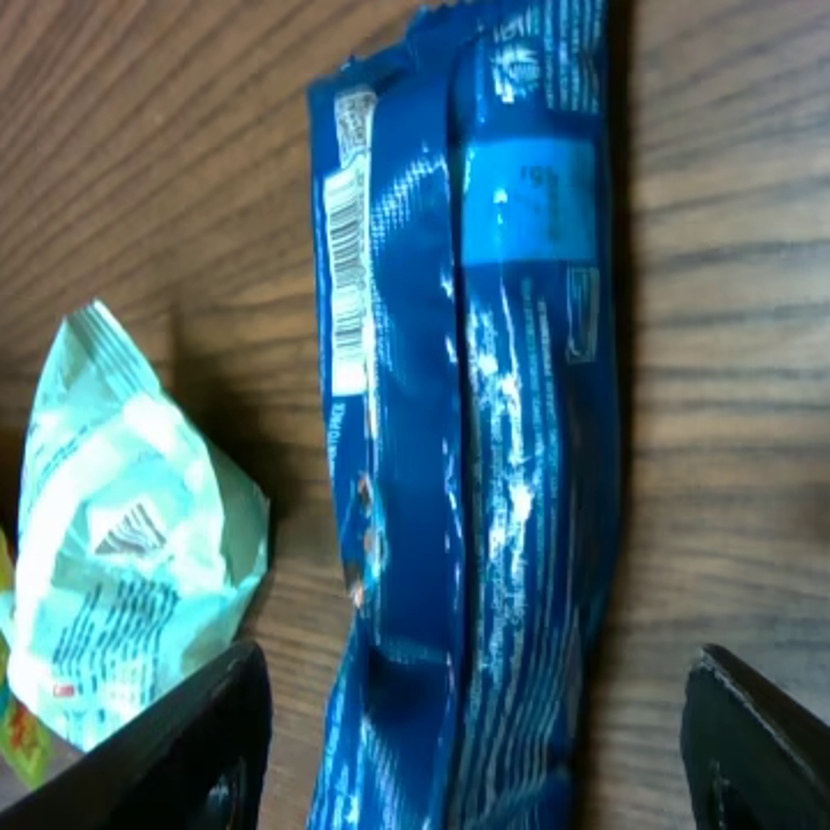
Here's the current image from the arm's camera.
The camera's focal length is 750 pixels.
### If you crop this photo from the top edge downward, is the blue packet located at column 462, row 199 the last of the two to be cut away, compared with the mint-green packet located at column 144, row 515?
no

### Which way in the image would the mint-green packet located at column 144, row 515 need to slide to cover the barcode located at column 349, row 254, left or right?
right

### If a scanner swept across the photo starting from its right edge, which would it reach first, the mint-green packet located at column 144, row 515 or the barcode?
the barcode

